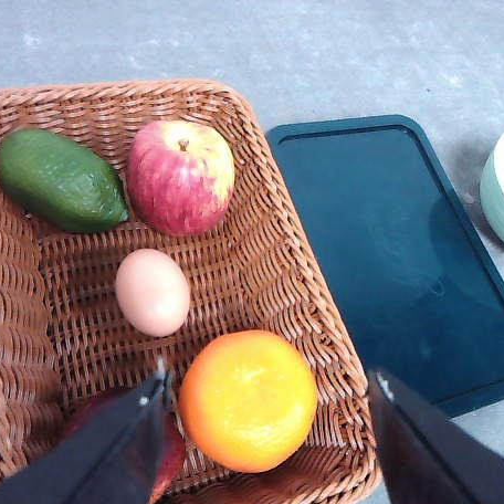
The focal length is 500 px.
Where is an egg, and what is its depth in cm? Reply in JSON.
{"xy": [151, 290], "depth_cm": 29.9}
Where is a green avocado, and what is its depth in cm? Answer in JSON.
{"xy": [62, 180], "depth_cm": 30.5}
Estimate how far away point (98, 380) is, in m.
0.308
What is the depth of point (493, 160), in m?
0.429
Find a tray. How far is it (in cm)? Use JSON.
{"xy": [403, 266], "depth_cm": 41.5}
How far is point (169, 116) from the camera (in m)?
0.372
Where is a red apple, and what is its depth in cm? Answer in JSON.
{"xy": [180, 178], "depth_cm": 30.7}
